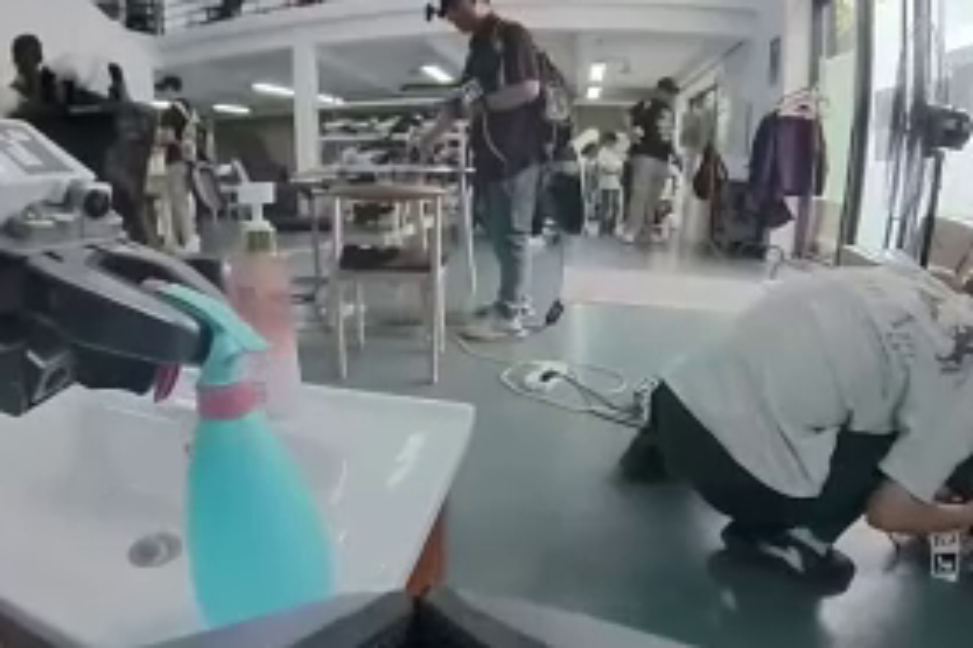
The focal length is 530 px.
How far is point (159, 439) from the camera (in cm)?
56.3
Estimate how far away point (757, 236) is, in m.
4.776
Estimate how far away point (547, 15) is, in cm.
556.0
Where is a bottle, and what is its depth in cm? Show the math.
Pixel: (253, 281)
Edges: (241, 230), (296, 400)
Size in the image = √((296 - 241)² + (400 - 230)²) = 179 px
Physical size ≈ 20.3 cm
Distance from the camera = focal length · physical size / size in the image = 530 · 20.3 / 179 = 60.1 cm
